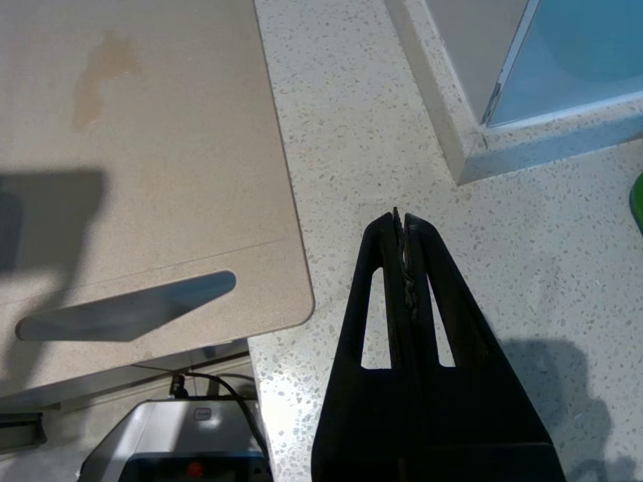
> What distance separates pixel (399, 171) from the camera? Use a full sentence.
The range from the camera to pixel (399, 171) is 33.3 centimeters.
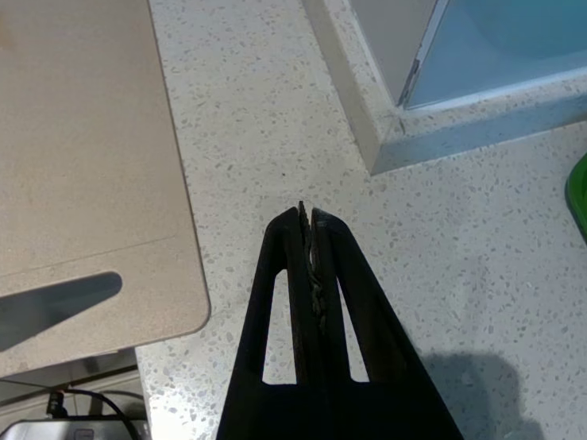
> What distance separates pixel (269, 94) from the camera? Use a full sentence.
The range from the camera to pixel (269, 94) is 36.0 centimeters.
